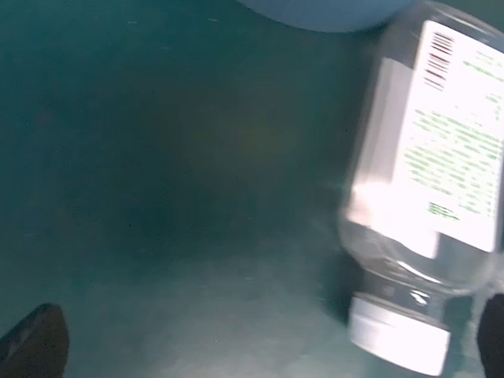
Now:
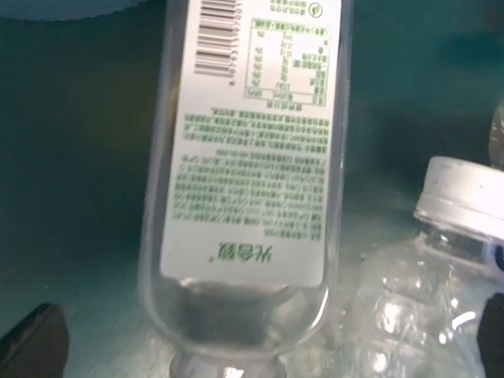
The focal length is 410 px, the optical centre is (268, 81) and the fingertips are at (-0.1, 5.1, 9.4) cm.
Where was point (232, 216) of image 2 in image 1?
[436, 185]
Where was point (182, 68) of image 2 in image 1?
[413, 77]
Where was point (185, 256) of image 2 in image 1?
[406, 203]
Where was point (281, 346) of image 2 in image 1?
[458, 288]
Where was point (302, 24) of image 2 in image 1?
[490, 71]
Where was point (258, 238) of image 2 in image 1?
[452, 205]
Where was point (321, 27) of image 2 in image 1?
[501, 77]
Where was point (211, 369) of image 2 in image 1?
[409, 291]
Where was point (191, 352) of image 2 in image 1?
[393, 277]
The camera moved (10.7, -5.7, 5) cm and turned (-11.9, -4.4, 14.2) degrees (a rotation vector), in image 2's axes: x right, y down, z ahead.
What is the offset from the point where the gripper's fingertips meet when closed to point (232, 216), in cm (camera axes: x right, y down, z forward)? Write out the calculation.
Match in image 1: (436, 185)
Lens distortion: small
Corrected for the turn = (436, 185) rotated by (11.9, 4.4, -14.2) degrees = (480, 52)
Shift in x = 480 - 232 = 248 px
Pixels from centre = 480 - 268 = 212 px
Depth = (focal length · move right - pixels from centre · move ahead) / shift = (410 · 10.7 - 212 · 5) / 248 = (4387 - 1060) / 248 = 3327 / 248 = 13.4 cm
Right of the camera ≈ -1.2 cm
Down from the camera ≈ 4.1 cm
From the fingertips = (right, down, depth) - fingertips = (-1.2, 4.1, 13.4) - (-0.1, 5.1, 9.4) = (-1.1, -1.0, 4.0) cm
Between the fingers? no
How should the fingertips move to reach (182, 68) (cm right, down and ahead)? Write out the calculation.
Match in image 1: (413, 77)
Lens distortion: small
Corrected for the turn = (413, 77) rotated by (11.9, 4.4, -14.2) degrees = (438, -53)
Shift in x = 438 - 182 = 256 px
Pixels from centre = 438 - 268 = 170 px
Depth = (focal length · move right - pixels from centre · move ahead) / shift = (410 · 10.7 - 170 · 5) / 256 = (4387 - 850) / 256 = 3537 / 256 = 13.8 cm
Right of the camera = (x - centre x) · depth / focal length = (182 - 268) · 13.8 / 410 = -2.9 cm
Down from the camera = (y - centre y) · depth / focal length = (68 - 81) · 13.8 / 410 = -0.4 cm
From the fingertips = (right, down, depth) - fingertips = (-2.9, -0.4, 13.8) - (-0.1, 5.1, 9.4) = (-2.8, -5.5, 4.4) cm
Between the fingers? no
